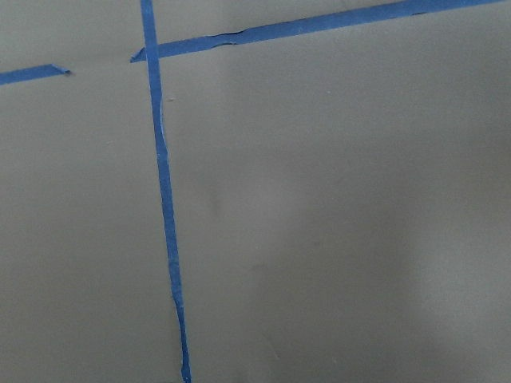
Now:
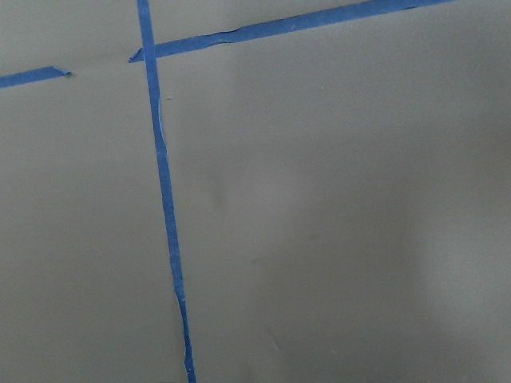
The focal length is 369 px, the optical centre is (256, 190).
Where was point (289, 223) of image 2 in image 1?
[292, 229]
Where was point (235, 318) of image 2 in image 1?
[234, 326]
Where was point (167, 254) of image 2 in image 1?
[165, 259]
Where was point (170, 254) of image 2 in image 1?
[169, 259]
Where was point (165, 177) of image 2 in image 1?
[165, 180]
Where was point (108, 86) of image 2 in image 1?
[108, 86]
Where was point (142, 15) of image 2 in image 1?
[145, 14]
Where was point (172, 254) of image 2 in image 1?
[170, 259]
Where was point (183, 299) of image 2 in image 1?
[181, 305]
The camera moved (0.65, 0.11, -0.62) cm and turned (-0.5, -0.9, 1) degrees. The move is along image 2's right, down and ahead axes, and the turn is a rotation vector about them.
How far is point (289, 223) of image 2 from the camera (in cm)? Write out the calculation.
Match in image 1: (292, 229)
Lens distortion: small
With the camera's turn undone = (292, 229) rotated by (0.5, 0.9, -1) degrees = (298, 225)
Parallax in x = 298 - 289 = 9 px, too small to triangulate
Estimated depth ≈ 28.0 cm
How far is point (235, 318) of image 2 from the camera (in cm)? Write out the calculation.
Match in image 1: (234, 326)
Lens distortion: small
With the camera's turn undone = (234, 326) rotated by (0.5, 0.9, -1) degrees = (242, 323)
Parallax in x = 242 - 235 = 7 px, too small to triangulate
Estimated depth ≈ 30.0 cm
